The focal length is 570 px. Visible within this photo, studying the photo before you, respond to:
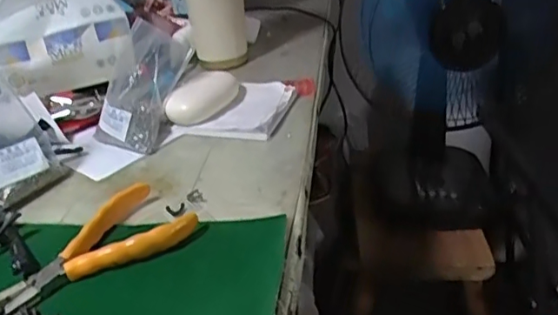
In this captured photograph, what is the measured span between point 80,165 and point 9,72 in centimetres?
17.5

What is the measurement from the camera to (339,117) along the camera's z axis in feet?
4.171

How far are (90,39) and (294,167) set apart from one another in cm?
30.9

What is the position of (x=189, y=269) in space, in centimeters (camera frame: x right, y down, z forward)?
(-6.2, 7.8, 39.5)

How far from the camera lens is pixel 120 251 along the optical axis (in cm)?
40.1

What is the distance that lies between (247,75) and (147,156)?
0.232 metres

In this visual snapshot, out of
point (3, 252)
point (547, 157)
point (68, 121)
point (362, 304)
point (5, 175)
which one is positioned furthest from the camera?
point (547, 157)

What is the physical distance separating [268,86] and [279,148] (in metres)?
0.110

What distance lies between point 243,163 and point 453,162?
0.650 meters

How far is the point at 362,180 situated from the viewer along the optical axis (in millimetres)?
969

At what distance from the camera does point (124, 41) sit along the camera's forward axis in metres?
0.657

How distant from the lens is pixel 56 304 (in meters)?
0.375

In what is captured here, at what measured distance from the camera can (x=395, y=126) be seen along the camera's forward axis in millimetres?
991

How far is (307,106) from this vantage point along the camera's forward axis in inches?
24.51

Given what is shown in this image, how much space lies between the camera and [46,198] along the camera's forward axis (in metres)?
0.510

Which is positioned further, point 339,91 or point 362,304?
point 339,91

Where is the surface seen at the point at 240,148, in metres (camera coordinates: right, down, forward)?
(-0.038, -0.009, 0.551)

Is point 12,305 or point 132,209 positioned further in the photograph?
point 132,209

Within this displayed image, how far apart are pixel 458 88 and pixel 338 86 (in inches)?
10.89

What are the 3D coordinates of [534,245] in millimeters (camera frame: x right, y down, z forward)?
(503, 174, 1116)

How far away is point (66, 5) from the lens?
642 mm

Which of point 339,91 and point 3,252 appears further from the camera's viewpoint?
point 339,91

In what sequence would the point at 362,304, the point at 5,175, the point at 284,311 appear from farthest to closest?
the point at 362,304 > the point at 5,175 > the point at 284,311
